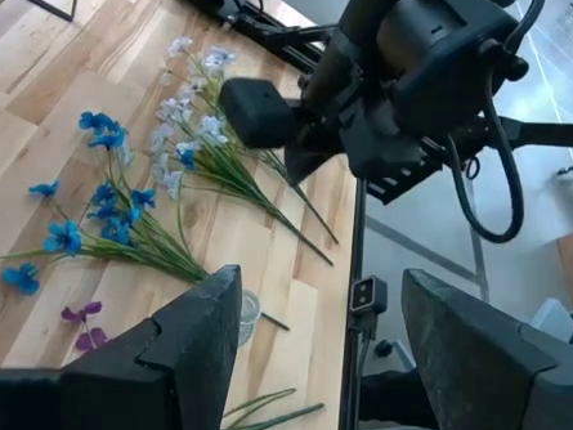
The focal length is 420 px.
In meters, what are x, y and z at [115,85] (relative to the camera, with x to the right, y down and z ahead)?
(-0.227, -0.172, 0.553)

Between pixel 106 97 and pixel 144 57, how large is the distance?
0.105m

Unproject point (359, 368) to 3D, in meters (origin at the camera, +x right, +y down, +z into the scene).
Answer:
(0.096, 0.201, 0.543)

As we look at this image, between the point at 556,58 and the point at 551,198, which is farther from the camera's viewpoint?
the point at 556,58

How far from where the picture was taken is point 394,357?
160.3cm

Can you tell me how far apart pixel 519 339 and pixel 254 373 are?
442mm

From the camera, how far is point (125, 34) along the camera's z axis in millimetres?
605

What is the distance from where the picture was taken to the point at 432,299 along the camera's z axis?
0.092m

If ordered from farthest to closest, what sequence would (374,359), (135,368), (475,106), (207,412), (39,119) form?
1. (374,359)
2. (39,119)
3. (475,106)
4. (207,412)
5. (135,368)

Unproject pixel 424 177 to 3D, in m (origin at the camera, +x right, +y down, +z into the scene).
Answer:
(0.310, -0.085, 0.935)

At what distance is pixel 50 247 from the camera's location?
1.228 ft

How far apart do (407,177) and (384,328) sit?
3.104 ft

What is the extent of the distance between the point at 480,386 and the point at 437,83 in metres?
0.193

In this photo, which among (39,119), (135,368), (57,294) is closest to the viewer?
(135,368)

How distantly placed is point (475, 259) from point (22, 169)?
2368 millimetres

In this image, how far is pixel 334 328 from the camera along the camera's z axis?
1.837ft

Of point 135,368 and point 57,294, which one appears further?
point 57,294

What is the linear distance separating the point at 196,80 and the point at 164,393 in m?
0.630

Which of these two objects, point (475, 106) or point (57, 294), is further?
point (57, 294)

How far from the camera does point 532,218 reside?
9.761 feet

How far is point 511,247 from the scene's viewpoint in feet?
8.644

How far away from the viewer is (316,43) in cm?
83.7

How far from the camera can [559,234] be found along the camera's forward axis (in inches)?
120.76
